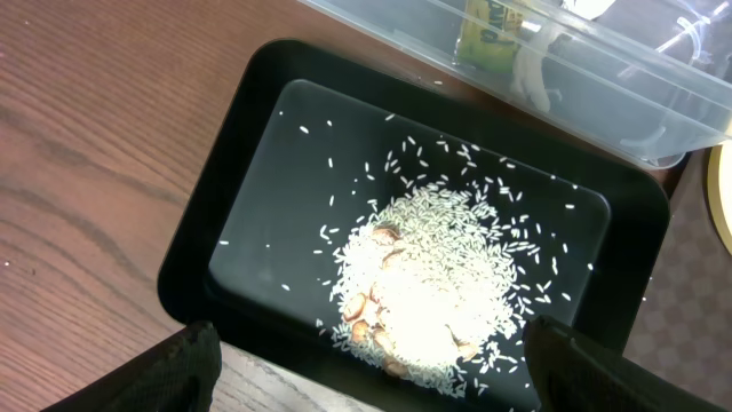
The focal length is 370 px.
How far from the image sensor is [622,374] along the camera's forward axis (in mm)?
63

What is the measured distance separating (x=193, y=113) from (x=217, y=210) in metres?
0.078

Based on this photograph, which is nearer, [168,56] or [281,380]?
[281,380]

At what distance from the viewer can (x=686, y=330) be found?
0.248m

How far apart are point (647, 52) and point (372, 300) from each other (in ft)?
0.654

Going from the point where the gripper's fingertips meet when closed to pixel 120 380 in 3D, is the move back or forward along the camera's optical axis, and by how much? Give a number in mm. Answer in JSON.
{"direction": "back", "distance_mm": 29}

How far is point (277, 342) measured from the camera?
245 mm

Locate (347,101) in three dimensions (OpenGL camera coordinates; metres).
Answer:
(-0.016, 0.075, -0.265)

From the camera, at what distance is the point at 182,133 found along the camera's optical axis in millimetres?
272

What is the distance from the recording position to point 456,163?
0.261 m

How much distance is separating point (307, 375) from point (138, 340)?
0.135 meters

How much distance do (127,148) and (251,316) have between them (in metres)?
0.154

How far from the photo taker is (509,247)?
0.838 feet

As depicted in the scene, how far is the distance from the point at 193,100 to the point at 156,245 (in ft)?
0.360

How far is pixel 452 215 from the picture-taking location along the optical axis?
0.846 ft

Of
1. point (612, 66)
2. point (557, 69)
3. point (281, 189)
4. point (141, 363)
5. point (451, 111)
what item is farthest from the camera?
point (281, 189)

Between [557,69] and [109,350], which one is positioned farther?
[109,350]

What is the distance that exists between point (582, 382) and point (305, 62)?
0.237 meters

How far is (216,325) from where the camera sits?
240 millimetres

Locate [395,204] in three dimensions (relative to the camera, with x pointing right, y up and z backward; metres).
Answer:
(0.018, 0.002, -0.260)

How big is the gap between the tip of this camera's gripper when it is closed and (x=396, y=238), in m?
0.161

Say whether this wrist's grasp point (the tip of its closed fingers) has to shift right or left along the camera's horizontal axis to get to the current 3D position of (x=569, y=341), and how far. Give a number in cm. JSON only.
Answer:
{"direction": "right", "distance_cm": 4.3}

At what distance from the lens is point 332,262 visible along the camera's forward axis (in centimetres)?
25.8

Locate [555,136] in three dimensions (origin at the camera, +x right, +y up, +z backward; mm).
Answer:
(130, 49, -257)

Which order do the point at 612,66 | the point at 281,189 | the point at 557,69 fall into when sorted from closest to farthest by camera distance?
the point at 612,66
the point at 557,69
the point at 281,189

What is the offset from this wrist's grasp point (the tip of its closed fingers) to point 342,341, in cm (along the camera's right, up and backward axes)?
(-1.7, -5.9, -15.9)
